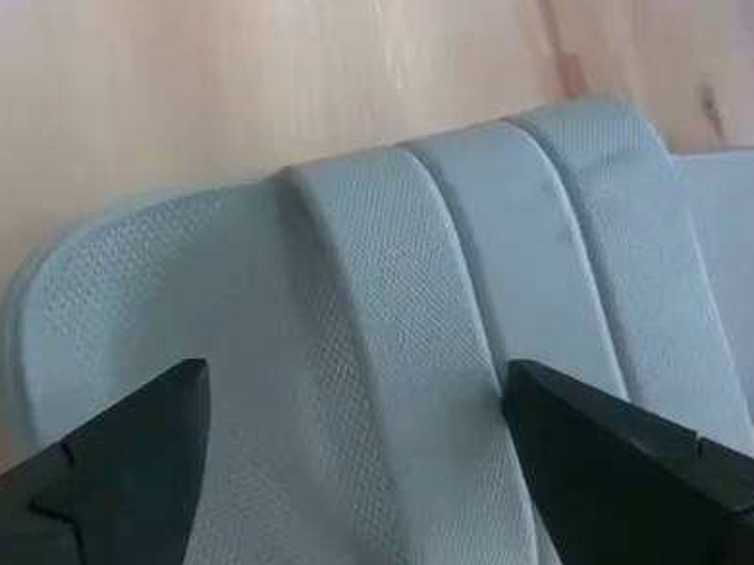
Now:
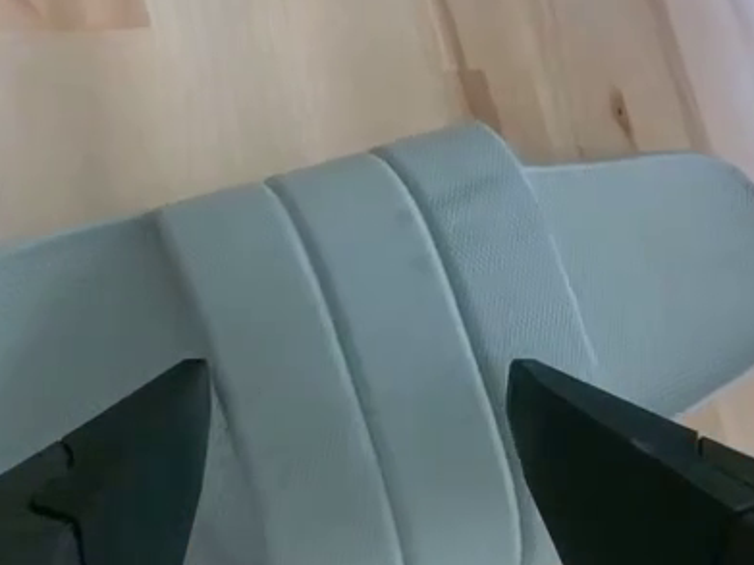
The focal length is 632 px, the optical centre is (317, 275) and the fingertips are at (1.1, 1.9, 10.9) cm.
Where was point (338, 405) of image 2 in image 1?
[477, 380]
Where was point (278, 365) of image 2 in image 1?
[414, 335]
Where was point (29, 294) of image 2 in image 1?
[161, 247]
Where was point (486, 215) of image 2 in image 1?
[626, 188]
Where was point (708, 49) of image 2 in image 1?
out of view
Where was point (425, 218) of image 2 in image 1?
[567, 189]
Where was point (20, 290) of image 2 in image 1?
[152, 242]
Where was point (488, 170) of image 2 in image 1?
[626, 143]
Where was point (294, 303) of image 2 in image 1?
[431, 271]
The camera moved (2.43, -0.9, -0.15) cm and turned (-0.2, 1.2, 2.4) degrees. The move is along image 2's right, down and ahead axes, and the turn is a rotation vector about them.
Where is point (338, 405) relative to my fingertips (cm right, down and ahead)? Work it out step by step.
In image 1: (477, 380)
Lens distortion: small
With the camera's turn undone = (477, 380) rotated by (0.2, -1.2, -2.4) degrees = (467, 371)
Shift in x = 467 − 338 = 129 px
Pixels from centre = 467 − 317 = 150 px
Depth = (focal length × move right − pixels from centre × move ahead) / shift = (632 × 2.43 − 150 × (-0.15)) / 129 = (1535.76 − (-22.5)) / 129 = 1558.26 / 129 = 12.1 cm
Right of the camera = (x − centre x) × depth / focal length = (338 − 317) × 12.1 / 632 = 0.4 cm
Down from the camera = (y − centre y) × depth / focal length = (405 − 275) × 12.1 / 632 = 2.5 cm
Offset = (right, down, depth) − fingertips = (0.4, 2.5, 12.1) − (1.1, 1.9, 10.9) = (-0.7, 0.6, 1.2) cm
Would closing now pinch that exact spot? maybe
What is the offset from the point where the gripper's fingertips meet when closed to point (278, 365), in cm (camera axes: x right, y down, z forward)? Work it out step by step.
In image 1: (414, 335)
Lens distortion: small
With the camera's turn undone = (414, 335) rotated by (0.2, -1.2, -2.4) degrees = (403, 329)
Shift in x = 403 − 278 = 125 px
Pixels from centre = 403 − 317 = 86 px
Depth = (focal length × move right − pixels from centre × move ahead) / shift = (632 × 2.43 − 86 × (-0.15)) / 125 = (1535.76 − (-12.9)) / 125 = 1548.66 / 125 = 12.4 cm
Right of the camera = (x − centre x) × depth / focal length = (278 − 317) × 12.4 / 632 = -0.8 cm
Down from the camera = (y − centre y) × depth / focal length = (365 − 275) × 12.4 / 632 = 1.8 cm
Offset = (right, down, depth) − fingertips = (-0.8, 1.8, 12.4) − (1.1, 1.9, 10.9) = (-1.9, -0.1, 1.5) cm
Would closing now pinch that exact spot? maybe
